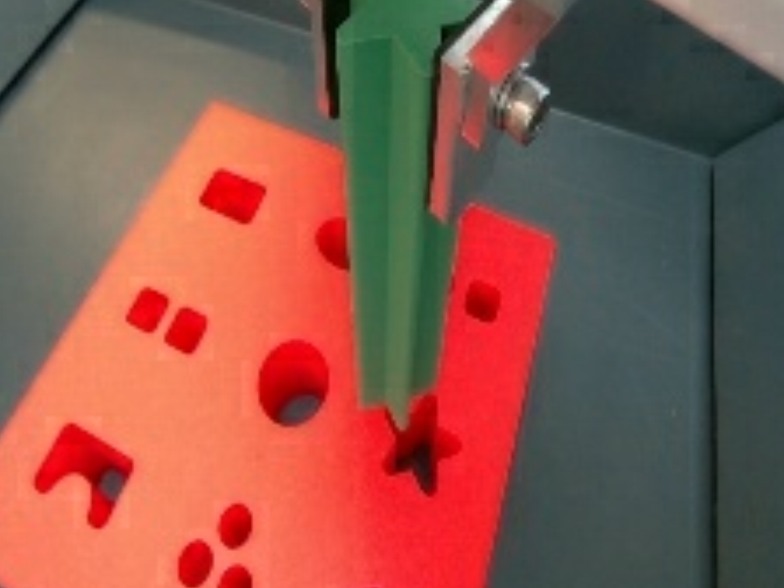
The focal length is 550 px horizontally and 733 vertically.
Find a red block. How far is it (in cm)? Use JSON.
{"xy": [194, 488], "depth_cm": 25.1}
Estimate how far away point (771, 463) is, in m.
0.277
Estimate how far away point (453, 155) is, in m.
0.123
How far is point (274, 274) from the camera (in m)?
0.302
